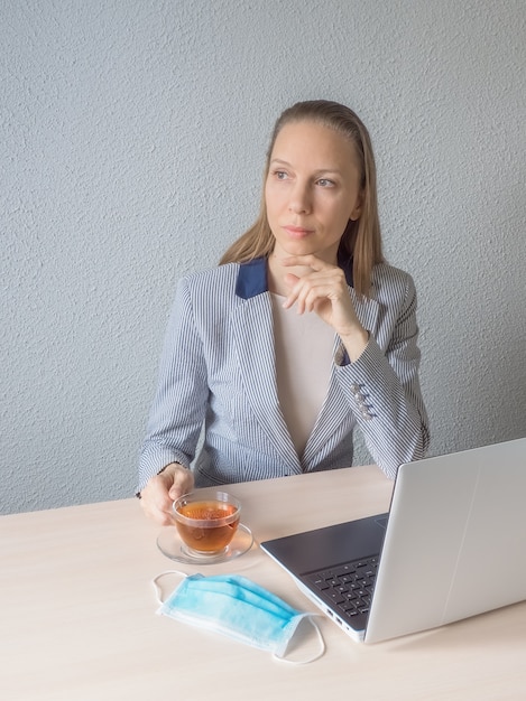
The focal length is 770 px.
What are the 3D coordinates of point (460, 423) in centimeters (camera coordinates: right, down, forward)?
(60, 22, 235)

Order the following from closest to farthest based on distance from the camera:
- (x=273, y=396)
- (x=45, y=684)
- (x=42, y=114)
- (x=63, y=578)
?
(x=45, y=684)
(x=63, y=578)
(x=273, y=396)
(x=42, y=114)

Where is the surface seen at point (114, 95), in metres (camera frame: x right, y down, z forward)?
(-0.35, -0.60, 1.83)

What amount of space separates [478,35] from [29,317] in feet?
4.56

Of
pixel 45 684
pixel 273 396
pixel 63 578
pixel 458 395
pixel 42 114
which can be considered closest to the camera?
pixel 45 684

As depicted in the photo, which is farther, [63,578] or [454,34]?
[454,34]

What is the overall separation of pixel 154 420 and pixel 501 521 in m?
0.79

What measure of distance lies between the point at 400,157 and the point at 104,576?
4.84 feet

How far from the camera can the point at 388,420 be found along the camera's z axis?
4.57 ft

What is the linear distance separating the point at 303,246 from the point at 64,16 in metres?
0.82

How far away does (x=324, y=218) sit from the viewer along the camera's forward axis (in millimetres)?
1479

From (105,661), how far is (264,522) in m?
0.39

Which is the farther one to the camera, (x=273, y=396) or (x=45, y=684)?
(x=273, y=396)

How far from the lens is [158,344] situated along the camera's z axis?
6.63 ft

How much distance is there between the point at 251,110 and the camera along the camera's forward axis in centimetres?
193

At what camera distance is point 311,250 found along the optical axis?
59.1 inches

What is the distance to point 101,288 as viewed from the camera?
1929mm

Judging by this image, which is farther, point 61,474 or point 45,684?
point 61,474

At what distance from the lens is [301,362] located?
154 centimetres

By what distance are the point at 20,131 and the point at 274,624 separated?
1.35 m

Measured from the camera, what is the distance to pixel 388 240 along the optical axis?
6.98 feet

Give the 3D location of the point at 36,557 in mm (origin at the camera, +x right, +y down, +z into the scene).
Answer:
(-305, 278, 1037)

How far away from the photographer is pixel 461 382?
2.31m
